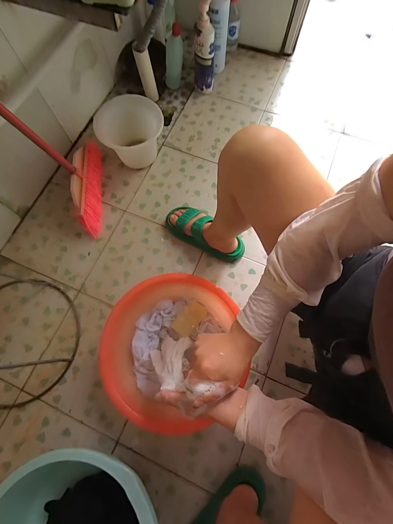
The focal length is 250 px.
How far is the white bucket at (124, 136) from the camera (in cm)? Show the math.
Edges: (131, 94), (131, 168)
True size ≈ 25.0 cm
Apparent size = 168 − 94 = 74 px
Distance = focal length × true size ÷ apparent size = 250 × 25.0 ÷ 74 = 84.5 cm
